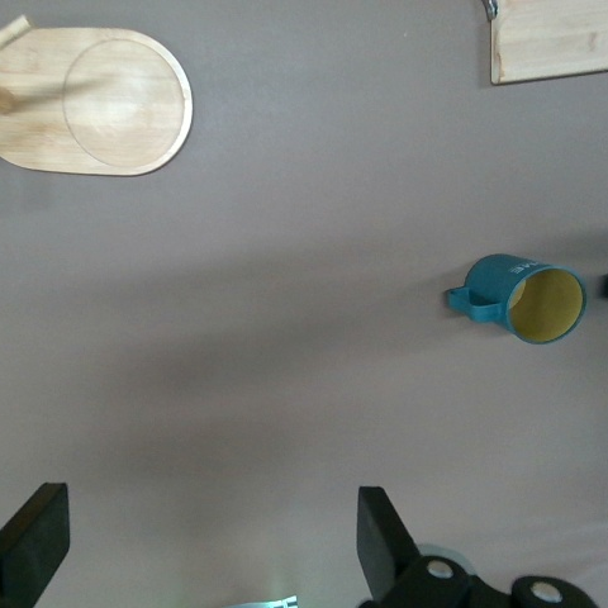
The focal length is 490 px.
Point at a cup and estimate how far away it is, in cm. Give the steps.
Location: (533, 298)
Edges: (505, 329), (532, 259)
Apparent size = √((532 − 505)² + (329 − 259)²) = 75 px
Real size ≈ 7.7 cm
Distance = focal length × real size ÷ apparent size = 490 × 7.7 ÷ 75 = 50.3 cm
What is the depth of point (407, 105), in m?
0.506
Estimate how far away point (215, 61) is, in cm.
48.2
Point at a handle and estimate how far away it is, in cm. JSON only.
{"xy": [483, 313], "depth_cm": 50.2}
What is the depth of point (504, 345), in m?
0.588
